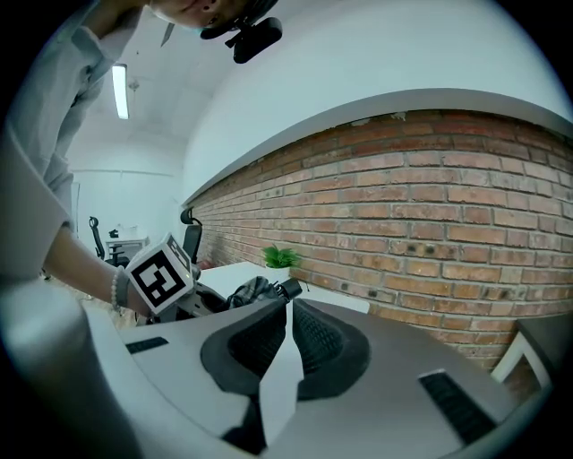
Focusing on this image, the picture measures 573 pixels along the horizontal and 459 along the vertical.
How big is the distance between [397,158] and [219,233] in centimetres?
154.6

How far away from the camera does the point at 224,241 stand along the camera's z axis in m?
1.296

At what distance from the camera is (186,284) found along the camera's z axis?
0.434 feet

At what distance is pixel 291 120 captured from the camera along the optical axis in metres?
0.491

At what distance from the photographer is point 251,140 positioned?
0.690 metres

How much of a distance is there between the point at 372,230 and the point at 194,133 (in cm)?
331.4

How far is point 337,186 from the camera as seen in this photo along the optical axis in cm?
52.3

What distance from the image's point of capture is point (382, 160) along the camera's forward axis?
0.401 m

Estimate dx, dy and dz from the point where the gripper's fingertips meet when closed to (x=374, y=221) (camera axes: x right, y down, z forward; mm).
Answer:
(320, -83, 330)

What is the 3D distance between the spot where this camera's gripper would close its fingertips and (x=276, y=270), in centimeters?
47.0

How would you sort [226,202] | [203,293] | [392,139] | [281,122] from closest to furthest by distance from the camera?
[203,293] → [392,139] → [281,122] → [226,202]

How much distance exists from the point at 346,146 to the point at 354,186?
0.176 meters

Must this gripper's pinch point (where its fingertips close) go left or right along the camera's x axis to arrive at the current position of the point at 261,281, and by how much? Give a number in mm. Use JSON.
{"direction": "left", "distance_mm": 38}

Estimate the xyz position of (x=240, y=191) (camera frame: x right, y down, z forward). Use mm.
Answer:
(-383, -318, 1047)

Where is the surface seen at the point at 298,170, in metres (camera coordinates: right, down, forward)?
(0.057, -0.302, 0.652)

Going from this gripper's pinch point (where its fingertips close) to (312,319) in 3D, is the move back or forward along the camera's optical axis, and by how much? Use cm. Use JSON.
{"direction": "back", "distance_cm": 3.3}

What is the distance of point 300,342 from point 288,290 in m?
0.178

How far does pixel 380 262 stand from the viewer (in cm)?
42.3

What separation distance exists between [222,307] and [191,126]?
3.809 metres

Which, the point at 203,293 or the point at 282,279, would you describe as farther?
the point at 282,279

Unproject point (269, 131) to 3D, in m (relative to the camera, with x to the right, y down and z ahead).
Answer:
(-0.087, -0.492, 0.582)

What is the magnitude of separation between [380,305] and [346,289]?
0.148m

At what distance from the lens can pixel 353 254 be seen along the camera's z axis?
491 mm

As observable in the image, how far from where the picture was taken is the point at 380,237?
1.390 ft

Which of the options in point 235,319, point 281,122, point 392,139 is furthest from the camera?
point 281,122

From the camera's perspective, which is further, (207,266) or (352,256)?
(207,266)
